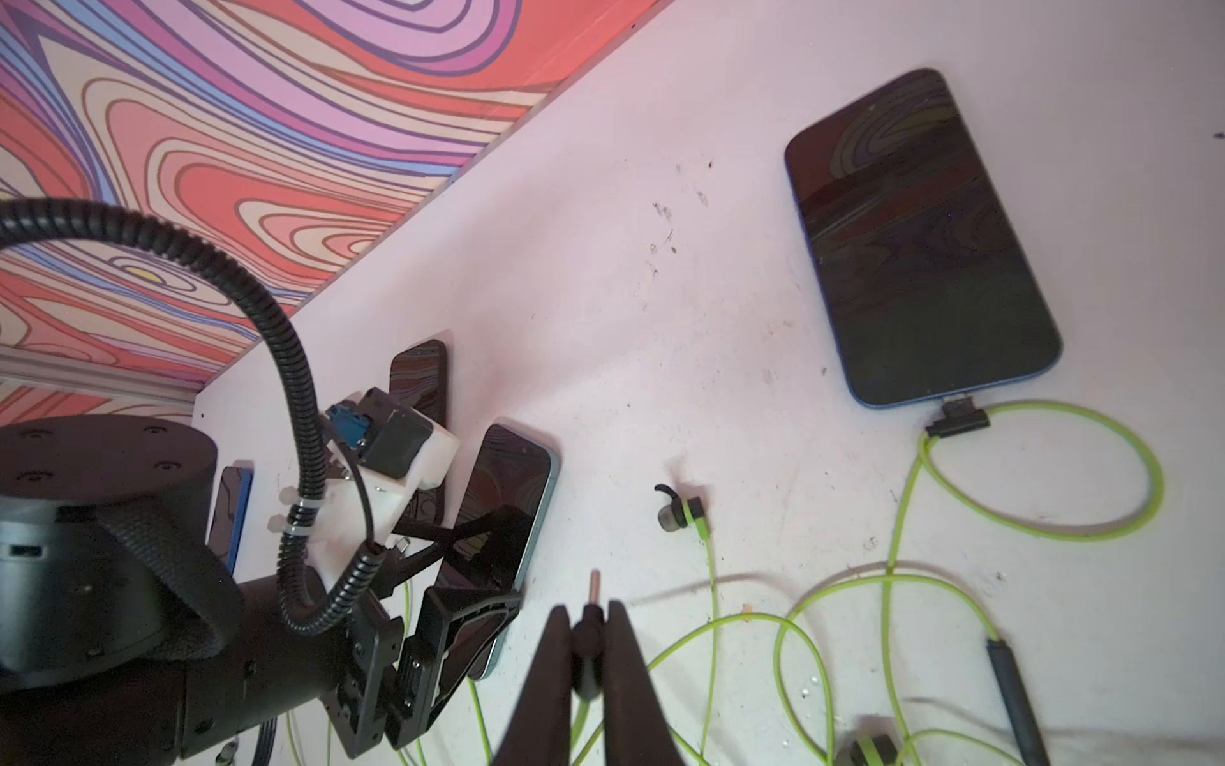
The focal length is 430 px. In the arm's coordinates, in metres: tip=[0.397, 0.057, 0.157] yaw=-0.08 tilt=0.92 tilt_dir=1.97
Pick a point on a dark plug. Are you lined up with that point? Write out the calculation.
Dark plug: pixel (587, 640)
Going straight down, the gripper lands at: (594, 627)
Error right in the picture ≈ 0.007 m
Error up in the picture ≈ 0.001 m
Picture right, in the arm's axes = (cos(yaw), sin(yaw)) = (cos(-0.08), sin(-0.08)) = (0.997, -0.080)
Picture up, in the arm's axes = (-sin(yaw), cos(yaw)) = (0.080, 0.997)
Move = error right × picture right + error up × picture up = 0.007 × (0.997, -0.080) + 0.001 × (0.080, 0.997) = (0.007, 0.000) m
Goal = tip + move = (0.397, 0.057) + (0.007, 0.000) = (0.404, 0.057) m
Length of the move = √(0.007² + 0.000²) = 0.007 m
Lined up (within 0.02 m)? 0.007 < 0.02, so yes
